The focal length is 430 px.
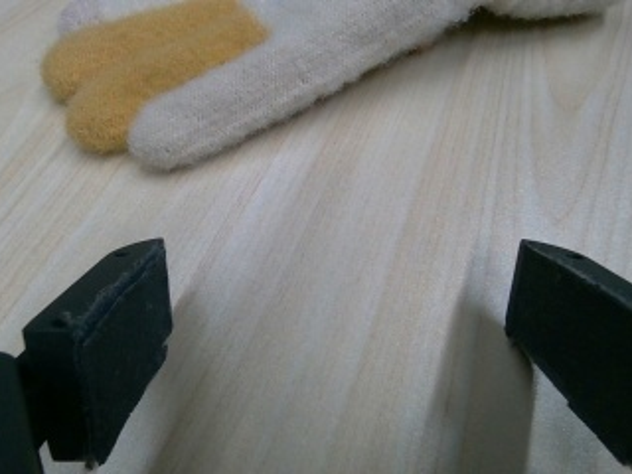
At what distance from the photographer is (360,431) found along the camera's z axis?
94 millimetres

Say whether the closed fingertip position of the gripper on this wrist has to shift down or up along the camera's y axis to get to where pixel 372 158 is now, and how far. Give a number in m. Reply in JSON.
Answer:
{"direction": "up", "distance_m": 0.031}

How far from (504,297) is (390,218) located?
0.04 m

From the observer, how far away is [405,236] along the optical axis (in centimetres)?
11.7

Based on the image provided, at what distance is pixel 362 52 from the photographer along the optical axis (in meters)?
0.13

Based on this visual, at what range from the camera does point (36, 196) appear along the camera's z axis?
0.12 m

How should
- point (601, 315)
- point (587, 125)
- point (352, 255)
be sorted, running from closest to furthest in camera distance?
point (601, 315) < point (352, 255) < point (587, 125)

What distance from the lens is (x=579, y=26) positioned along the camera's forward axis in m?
0.16

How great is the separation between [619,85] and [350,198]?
0.340ft

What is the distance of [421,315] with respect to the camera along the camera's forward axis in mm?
107

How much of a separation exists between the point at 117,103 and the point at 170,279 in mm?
55

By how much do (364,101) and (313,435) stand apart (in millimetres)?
100

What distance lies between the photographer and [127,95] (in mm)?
122

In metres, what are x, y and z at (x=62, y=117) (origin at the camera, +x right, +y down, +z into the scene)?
(-0.080, -0.038, 0.132)

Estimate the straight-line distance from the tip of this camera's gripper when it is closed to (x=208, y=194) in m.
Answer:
0.04

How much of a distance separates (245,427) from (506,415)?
0.190 feet

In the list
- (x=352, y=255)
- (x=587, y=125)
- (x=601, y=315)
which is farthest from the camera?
(x=587, y=125)

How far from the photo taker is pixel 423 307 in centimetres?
10.7

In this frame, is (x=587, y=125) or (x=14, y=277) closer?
(x=14, y=277)

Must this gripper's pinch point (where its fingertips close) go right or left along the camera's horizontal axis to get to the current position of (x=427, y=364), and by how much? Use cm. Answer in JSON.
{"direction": "right", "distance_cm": 2.0}

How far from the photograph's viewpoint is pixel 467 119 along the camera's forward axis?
13.7 centimetres

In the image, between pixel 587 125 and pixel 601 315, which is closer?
pixel 601 315

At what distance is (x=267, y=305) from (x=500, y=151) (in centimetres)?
8.4

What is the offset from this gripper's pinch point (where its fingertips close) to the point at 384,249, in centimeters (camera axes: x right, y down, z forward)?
(1.2, -0.4, 0.1)

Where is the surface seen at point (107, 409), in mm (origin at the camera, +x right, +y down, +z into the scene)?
(-32, 26, 64)

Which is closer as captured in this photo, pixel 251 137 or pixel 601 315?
pixel 601 315

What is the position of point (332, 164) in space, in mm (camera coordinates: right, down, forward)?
(5, -21, 127)
